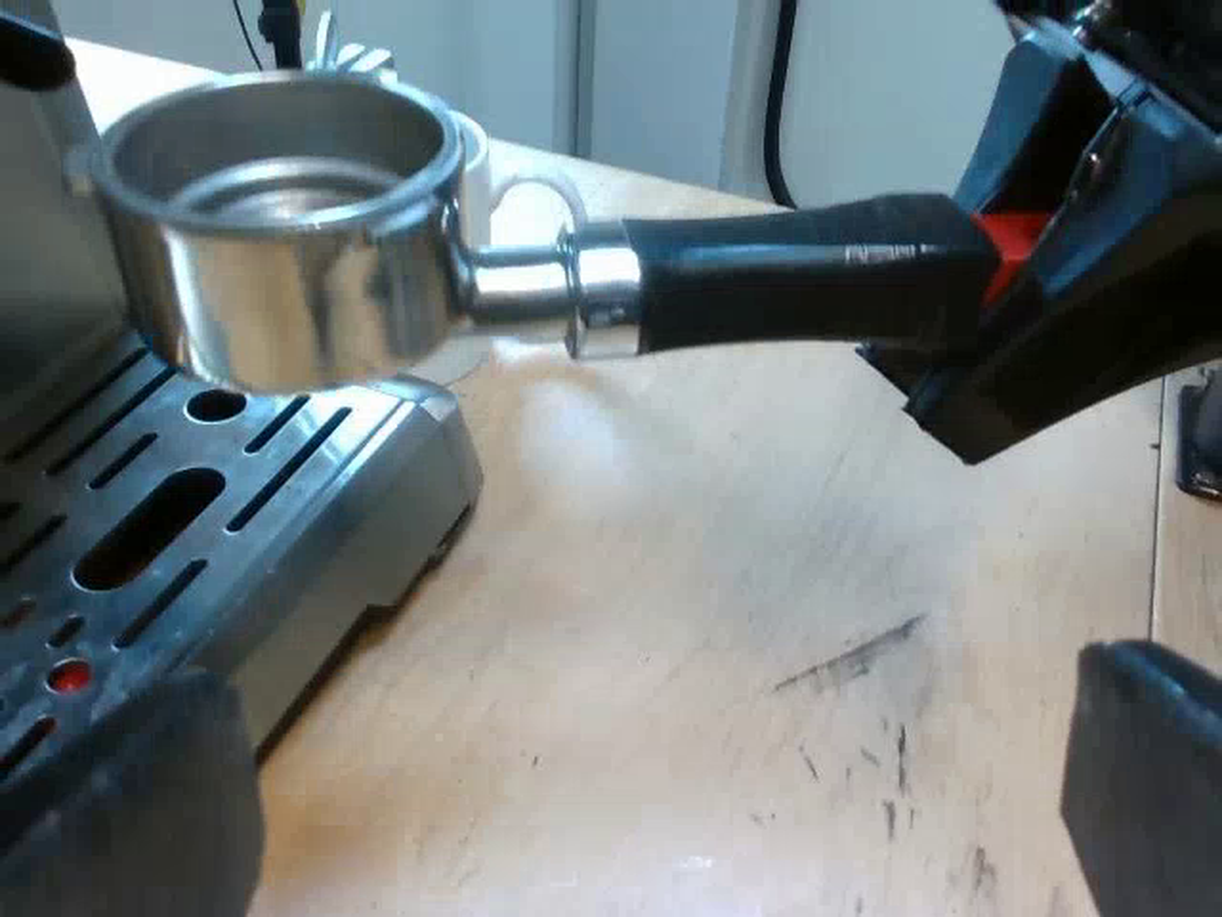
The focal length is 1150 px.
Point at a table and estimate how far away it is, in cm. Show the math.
Pixel: (764, 629)
Endpoints: (377, 630), (1146, 630)
Size in pixels = 1146 - 377 = 769 px
Physical size ≈ 26.9 cm
Distance = focal length · physical size / size in pixels = 1150 · 26.9 / 769 = 40.2 cm
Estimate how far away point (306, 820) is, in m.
0.33
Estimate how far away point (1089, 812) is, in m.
0.12
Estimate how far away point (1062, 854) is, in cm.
34.1
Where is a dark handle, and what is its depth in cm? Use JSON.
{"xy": [800, 277], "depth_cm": 22.2}
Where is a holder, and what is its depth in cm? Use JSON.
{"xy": [287, 232], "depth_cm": 19.2}
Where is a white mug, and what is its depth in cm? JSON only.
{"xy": [493, 195], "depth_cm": 47.5}
